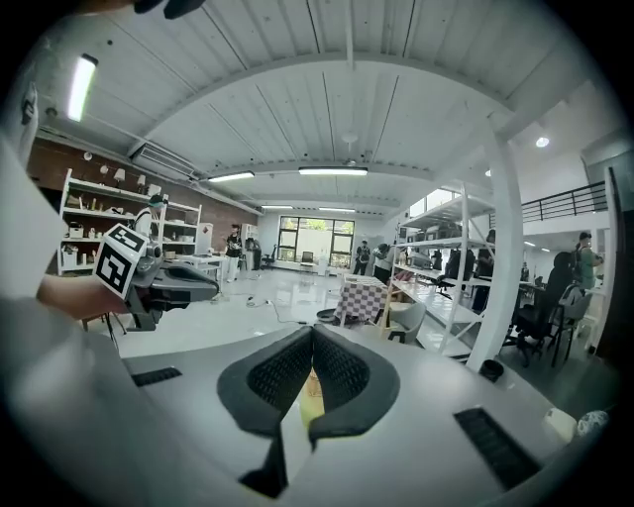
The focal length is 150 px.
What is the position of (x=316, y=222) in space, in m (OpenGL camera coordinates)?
(0.030, 0.990, -5.192)

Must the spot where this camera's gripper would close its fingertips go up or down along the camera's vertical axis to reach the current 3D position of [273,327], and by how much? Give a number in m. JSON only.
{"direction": "down", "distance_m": 1.053}

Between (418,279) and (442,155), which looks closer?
(442,155)

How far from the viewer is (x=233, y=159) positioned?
8.326 ft

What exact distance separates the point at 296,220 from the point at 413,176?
152.62 inches

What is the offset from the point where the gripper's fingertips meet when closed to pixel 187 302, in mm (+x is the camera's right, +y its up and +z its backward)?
(-190, -27, -75)

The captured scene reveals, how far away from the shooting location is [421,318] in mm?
999

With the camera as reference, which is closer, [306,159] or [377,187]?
[306,159]

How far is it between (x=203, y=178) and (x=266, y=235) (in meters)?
2.911

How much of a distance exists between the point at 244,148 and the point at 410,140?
2682mm

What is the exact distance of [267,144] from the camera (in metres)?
2.130

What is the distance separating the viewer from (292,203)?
4839 millimetres

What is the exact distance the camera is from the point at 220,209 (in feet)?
14.524

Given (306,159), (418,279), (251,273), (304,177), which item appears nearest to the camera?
(306,159)

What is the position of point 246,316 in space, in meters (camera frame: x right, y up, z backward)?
(-1.092, -1.040, -2.119)

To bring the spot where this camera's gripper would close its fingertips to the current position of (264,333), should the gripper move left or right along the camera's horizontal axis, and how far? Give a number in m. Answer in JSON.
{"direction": "left", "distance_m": 0.662}

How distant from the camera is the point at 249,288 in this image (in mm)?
3414

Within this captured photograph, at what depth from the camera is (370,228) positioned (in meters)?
5.140

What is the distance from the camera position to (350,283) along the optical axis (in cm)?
196.7

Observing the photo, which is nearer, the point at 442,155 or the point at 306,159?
the point at 442,155

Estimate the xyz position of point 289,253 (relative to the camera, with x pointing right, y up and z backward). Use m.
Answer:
(-0.939, -0.094, -5.365)

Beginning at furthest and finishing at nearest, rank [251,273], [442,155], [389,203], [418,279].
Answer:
[251,273] > [389,203] > [418,279] > [442,155]

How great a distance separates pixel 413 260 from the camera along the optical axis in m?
2.136

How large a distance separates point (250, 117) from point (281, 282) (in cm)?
395.5

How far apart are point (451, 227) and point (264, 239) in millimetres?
5406

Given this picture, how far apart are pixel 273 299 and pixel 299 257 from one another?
248.3 cm

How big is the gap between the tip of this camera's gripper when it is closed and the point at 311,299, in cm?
334.8
